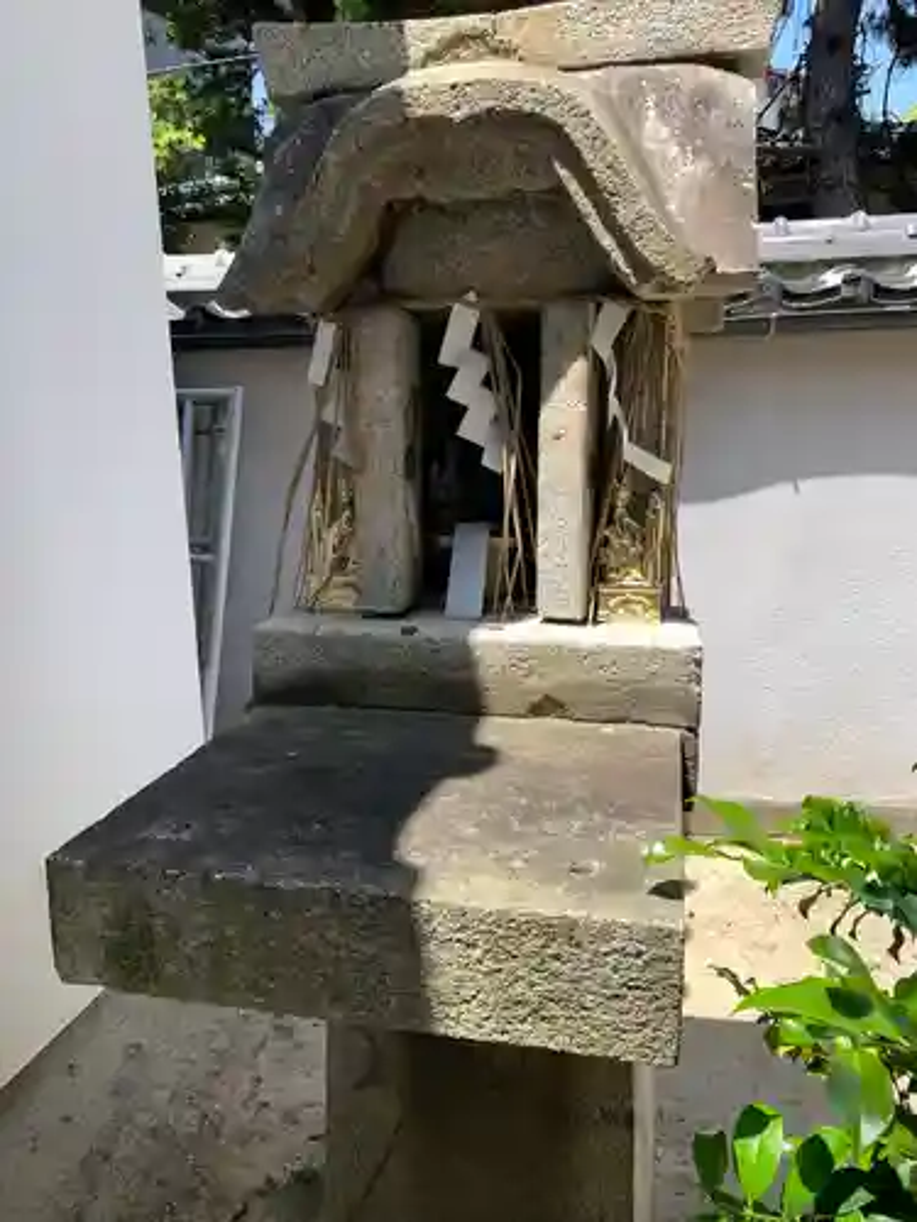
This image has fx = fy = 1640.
Query: Please tell me the depth of the white paper shide streamer located at (605, 353) as seen from the camera. A rough figure will do.
Result: 1.7 m
Query: More than 0.07 m wide: is that true of the stone pillar located at (566, 460)?
Result: No
Query: Please estimate the real-world length of the green leaf located at (825, 1005), taking its longest visible dimension. A rough figure will do.
Result: 0.1 m
